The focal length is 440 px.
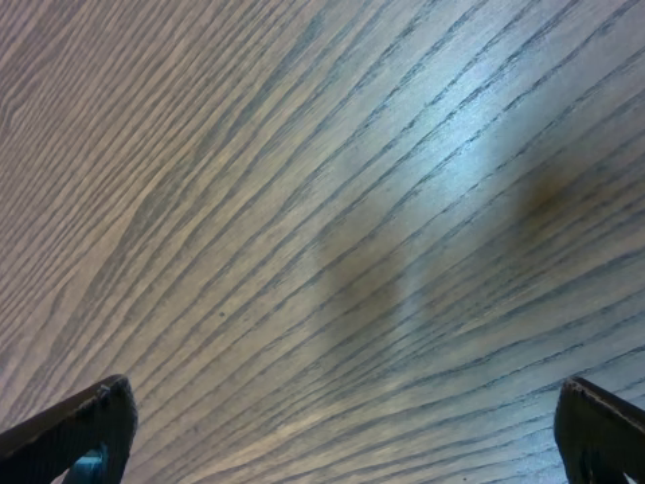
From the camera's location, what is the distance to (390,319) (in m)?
0.16

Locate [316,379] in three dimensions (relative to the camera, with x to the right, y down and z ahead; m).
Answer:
(-0.002, 0.057, 0.181)

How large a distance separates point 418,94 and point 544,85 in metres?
0.04

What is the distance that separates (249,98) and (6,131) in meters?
0.15

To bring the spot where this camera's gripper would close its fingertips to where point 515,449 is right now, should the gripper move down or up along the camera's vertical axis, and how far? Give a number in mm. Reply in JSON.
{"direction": "down", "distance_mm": 40}

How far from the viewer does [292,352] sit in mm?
183

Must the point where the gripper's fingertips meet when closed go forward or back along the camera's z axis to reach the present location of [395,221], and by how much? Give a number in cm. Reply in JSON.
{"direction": "forward", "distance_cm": 5.8}

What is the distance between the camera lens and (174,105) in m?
0.18

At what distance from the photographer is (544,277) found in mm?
136

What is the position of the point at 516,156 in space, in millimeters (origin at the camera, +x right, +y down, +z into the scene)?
(61, -27, 133)

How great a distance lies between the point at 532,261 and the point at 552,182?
0.03 m

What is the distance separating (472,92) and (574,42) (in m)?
0.03

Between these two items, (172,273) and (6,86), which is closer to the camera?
(172,273)

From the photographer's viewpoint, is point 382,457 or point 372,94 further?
point 382,457

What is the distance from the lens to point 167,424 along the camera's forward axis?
22.3 centimetres

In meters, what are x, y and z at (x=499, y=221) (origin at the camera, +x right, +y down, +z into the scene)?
(0.057, -0.007, 0.139)

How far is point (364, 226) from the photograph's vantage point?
0.520 feet

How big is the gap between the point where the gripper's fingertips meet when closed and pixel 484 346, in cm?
7.5

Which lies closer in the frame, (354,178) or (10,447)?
(10,447)

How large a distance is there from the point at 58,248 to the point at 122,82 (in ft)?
0.32

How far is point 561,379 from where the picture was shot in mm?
140

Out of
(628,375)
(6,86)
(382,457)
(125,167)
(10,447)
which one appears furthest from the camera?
(6,86)

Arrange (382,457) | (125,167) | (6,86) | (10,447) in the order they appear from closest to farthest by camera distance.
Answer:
(10,447) → (382,457) → (125,167) → (6,86)

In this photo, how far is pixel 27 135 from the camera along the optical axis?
223 millimetres

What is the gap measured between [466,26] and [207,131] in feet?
0.34

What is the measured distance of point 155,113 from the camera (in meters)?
0.19

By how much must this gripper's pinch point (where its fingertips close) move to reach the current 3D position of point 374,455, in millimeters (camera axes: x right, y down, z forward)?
(17, 52, 81)
